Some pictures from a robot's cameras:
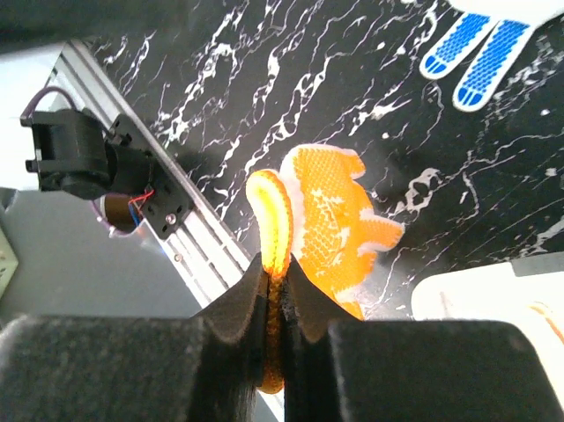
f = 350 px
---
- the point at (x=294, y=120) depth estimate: 38.1 cm
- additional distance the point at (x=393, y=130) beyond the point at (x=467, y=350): 29.9 cm
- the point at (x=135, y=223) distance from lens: 49.3 cm
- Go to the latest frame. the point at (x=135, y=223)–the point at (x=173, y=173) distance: 9.9 cm
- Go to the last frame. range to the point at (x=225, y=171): 42.2 cm
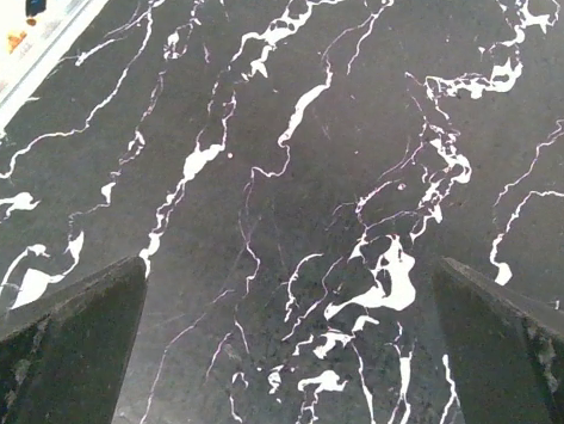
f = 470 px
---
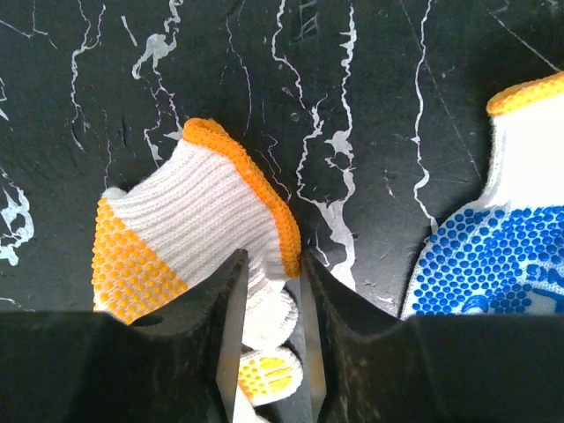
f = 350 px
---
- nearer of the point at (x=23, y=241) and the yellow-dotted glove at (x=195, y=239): the yellow-dotted glove at (x=195, y=239)
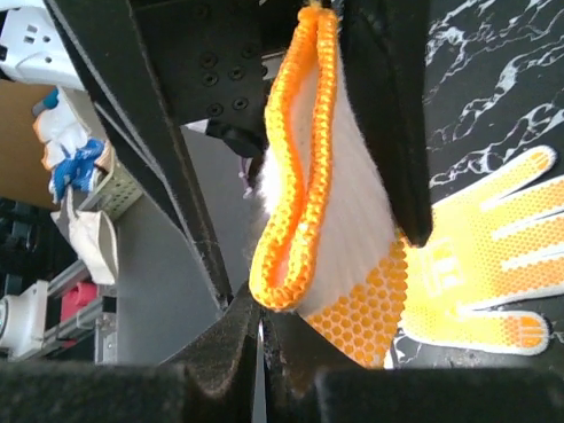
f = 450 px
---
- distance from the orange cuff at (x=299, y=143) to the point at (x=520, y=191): 30.5 cm
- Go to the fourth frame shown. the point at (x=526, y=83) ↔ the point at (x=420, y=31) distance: 32.2 cm
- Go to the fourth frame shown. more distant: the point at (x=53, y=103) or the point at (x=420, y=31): the point at (x=53, y=103)
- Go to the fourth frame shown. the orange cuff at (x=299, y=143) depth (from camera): 12.6 cm
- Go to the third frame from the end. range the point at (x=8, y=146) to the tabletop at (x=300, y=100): 17.2 cm
